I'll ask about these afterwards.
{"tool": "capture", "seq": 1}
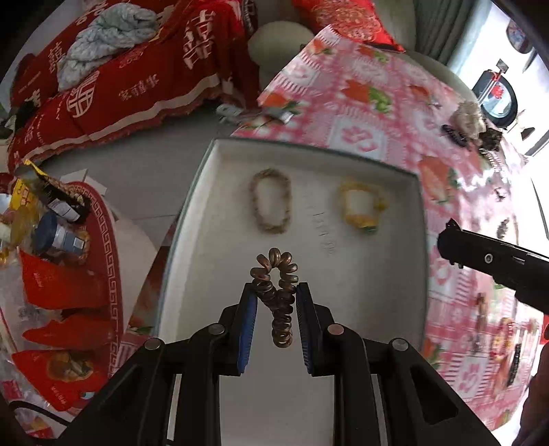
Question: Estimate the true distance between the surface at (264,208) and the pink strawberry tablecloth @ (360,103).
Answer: 23.1 centimetres

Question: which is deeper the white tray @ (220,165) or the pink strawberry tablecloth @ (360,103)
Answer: the pink strawberry tablecloth

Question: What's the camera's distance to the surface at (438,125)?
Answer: 25.9 centimetres

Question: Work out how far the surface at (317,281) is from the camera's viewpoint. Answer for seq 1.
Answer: 17.2 centimetres

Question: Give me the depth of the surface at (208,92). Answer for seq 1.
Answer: 72.5 centimetres

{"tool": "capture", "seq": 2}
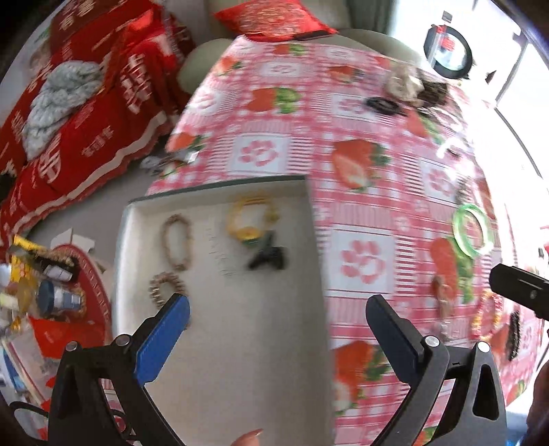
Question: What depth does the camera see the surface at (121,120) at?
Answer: 63.6 centimetres

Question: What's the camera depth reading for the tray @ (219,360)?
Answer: 17.1 centimetres

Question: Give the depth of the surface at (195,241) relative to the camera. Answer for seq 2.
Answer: 21.2 centimetres

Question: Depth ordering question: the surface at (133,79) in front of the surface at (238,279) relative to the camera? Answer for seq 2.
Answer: no

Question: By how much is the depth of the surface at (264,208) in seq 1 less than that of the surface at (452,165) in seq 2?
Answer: 4.3 centimetres

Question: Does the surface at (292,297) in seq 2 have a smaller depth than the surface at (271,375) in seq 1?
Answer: no

